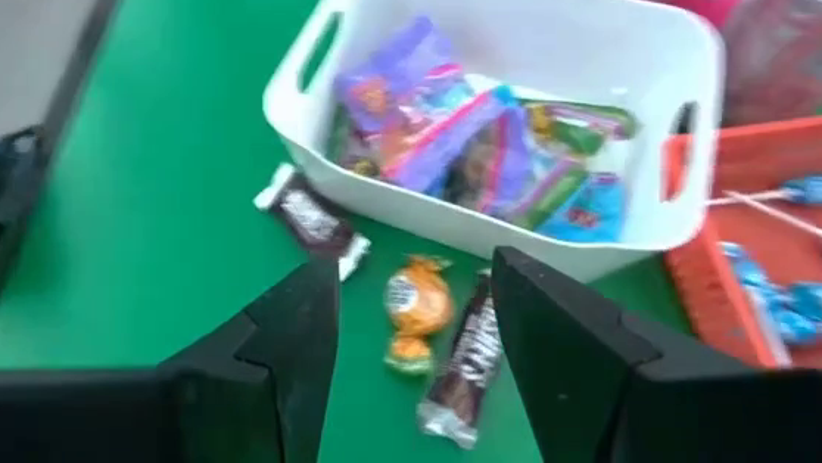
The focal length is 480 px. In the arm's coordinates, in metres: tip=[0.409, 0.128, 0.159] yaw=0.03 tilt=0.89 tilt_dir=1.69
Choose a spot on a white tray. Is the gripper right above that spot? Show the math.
White tray: at (488, 95)
Where the gripper would land: (414, 386)
Gap right in the picture ≈ 0.045 m
Gap up in the picture ≈ 0.130 m
Picture right, in the arm's axes = (cos(yaw), sin(yaw)) = (cos(0.03), sin(0.03)) = (1.000, 0.030)
Picture up, in the arm's axes = (-sin(yaw), cos(yaw)) = (-0.030, 1.000)
Move = gap right × picture right + gap up × picture up = 0.045 × (1.000, 0.030) + 0.130 × (-0.030, 1.000) = (0.041, 0.131) m
Goal = tip + move = (0.409, 0.128) + (0.041, 0.131) = (0.450, 0.259) m
Distance to move = √(0.041² + 0.131²) = 0.137 m
Lined up (within 0.02 m)? 0.137 ≥ 0.02, so no
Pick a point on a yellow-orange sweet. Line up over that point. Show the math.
Yellow-orange sweet: at (416, 311)
Where the gripper would land: (414, 386)
Gap right in the picture ≈ 0.003 m
Gap up in the picture ≈ 0.029 m
Picture right, in the arm's axes = (cos(yaw), sin(yaw)) = (cos(0.03), sin(0.03)) = (1.000, 0.030)
Picture up, in the arm's axes = (-sin(yaw), cos(yaw)) = (-0.030, 1.000)
Move = gap right × picture right + gap up × picture up = 0.003 × (1.000, 0.030) + 0.029 × (-0.030, 1.000) = (0.002, 0.029) m
Goal = tip + move = (0.409, 0.128) + (0.002, 0.029) = (0.411, 0.157) m
Distance to move = √(0.002² + 0.029²) = 0.029 m
Lined up to begin with (within 0.02 m)? 0.029 ≥ 0.02, so no
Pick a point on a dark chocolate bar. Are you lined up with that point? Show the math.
Dark chocolate bar: at (469, 360)
Where the gripper would land: (414, 386)
Gap right in the picture ≈ 0.027 m
Gap up in the picture ≈ 0.009 m
Picture right, in the arm's axes = (cos(yaw), sin(yaw)) = (cos(0.03), sin(0.03)) = (1.000, 0.030)
Picture up, in the arm's axes = (-sin(yaw), cos(yaw)) = (-0.030, 1.000)
Move = gap right × picture right + gap up × picture up = 0.027 × (1.000, 0.030) + 0.009 × (-0.030, 1.000) = (0.027, 0.010) m
Goal = tip + move = (0.409, 0.128) + (0.027, 0.010) = (0.436, 0.138) m
Distance to move = √(0.027² + 0.010²) = 0.029 m
Lined up (within 0.02 m)? 0.029 ≥ 0.02, so no
